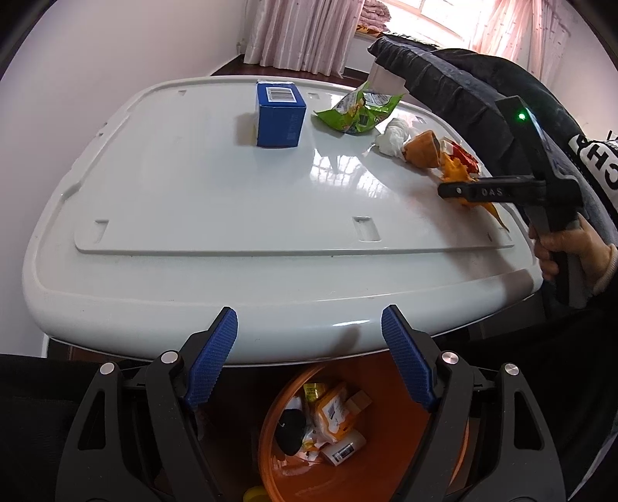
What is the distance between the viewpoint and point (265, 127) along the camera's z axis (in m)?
0.214

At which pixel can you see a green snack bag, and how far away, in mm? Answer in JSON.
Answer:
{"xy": [357, 110], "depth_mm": 256}

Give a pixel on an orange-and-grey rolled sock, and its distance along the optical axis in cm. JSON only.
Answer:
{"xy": [423, 148], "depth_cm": 25.4}

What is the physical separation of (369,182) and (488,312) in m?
0.179

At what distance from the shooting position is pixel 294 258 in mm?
161

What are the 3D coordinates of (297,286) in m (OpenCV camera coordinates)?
(-0.008, 0.023, 0.150)

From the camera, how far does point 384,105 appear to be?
10.71 inches

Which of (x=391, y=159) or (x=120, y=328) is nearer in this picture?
(x=120, y=328)

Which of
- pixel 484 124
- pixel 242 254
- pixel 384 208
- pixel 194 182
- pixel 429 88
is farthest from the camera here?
pixel 429 88

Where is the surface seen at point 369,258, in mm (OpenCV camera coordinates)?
(44, 5, 174)

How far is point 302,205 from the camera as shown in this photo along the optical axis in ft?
0.624

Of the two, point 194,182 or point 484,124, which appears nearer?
point 194,182

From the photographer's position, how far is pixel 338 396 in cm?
36.0

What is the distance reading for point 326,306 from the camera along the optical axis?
14.1 cm

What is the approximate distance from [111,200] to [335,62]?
2008mm

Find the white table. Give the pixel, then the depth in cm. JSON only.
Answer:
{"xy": [192, 185], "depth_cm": 18.0}

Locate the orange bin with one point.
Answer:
(396, 421)

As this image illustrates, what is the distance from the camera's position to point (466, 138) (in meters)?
0.428

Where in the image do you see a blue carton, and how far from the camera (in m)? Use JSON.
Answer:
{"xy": [279, 112], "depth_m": 0.203}

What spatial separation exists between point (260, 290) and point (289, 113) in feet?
0.569

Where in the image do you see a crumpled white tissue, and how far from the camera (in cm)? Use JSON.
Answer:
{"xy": [392, 135], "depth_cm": 26.4}

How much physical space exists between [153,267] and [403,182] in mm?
254

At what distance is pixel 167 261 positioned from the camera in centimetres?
13.9
